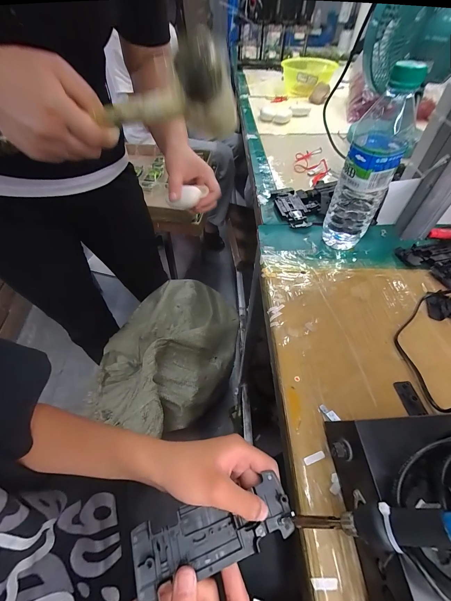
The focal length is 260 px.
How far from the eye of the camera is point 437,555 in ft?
0.515

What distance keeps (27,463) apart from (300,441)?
281 mm

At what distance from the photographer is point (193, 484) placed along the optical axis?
0.701 feet

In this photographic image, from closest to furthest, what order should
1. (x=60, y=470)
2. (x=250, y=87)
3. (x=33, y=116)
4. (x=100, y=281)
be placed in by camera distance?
(x=33, y=116) < (x=60, y=470) < (x=250, y=87) < (x=100, y=281)

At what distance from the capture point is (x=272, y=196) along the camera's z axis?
1.684 feet

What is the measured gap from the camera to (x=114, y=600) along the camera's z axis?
29.6 cm

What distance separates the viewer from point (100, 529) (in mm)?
335

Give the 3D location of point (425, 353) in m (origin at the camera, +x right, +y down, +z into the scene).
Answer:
(0.238, 0.063, 0.308)

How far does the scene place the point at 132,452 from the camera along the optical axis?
0.237m

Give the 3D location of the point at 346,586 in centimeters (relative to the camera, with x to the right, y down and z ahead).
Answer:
(9.1, 21.4, 19.5)

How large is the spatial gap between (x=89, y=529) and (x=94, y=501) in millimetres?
29

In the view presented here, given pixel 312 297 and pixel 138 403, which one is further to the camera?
pixel 138 403

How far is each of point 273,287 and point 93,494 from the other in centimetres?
38.1

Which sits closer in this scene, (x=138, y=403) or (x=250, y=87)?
(x=138, y=403)

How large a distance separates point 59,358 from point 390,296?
122.1cm

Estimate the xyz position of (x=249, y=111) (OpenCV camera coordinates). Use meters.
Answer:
(0.077, -0.603, 0.828)

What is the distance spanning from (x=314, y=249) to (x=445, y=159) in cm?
20.1

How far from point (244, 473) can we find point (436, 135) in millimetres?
516

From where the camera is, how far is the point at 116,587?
30.4 cm

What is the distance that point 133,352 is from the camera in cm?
69.9

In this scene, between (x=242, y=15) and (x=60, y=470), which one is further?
(x=242, y=15)

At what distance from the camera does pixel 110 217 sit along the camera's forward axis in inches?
22.96

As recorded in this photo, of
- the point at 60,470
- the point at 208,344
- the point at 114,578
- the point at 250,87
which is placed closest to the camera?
the point at 60,470
